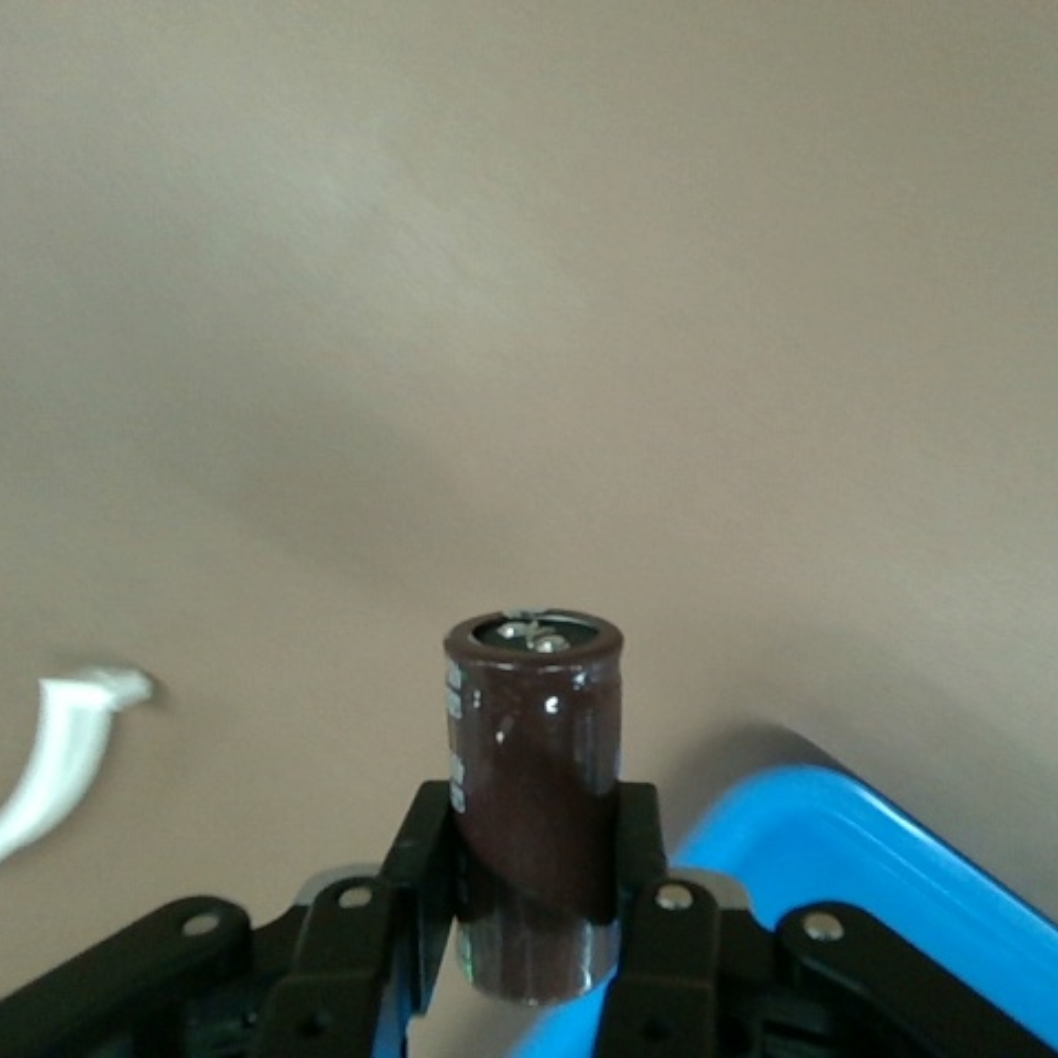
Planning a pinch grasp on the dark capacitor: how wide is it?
Probably around 27 millimeters.

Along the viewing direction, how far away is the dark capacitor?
133 millimeters, roughly.

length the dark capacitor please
Best guess, 64 millimeters.

